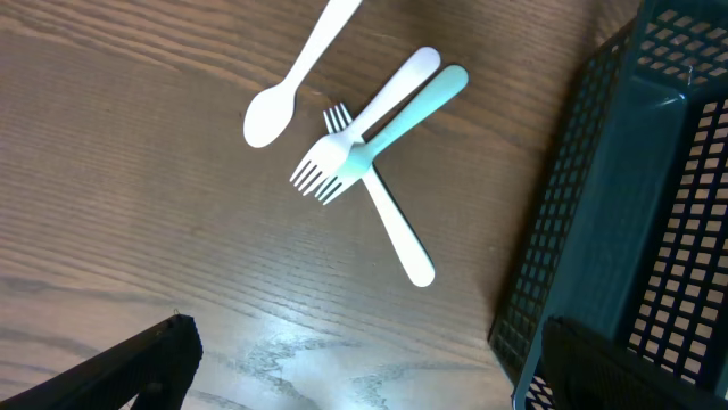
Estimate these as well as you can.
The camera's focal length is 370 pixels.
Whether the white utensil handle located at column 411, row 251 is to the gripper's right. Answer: Yes.
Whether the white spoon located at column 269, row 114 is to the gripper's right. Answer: No.
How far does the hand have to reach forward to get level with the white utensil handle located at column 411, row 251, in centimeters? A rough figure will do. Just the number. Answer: 19
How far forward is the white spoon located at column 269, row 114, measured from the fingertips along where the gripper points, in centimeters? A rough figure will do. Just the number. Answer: 23
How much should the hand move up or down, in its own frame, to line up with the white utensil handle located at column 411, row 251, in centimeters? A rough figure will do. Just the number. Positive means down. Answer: 10
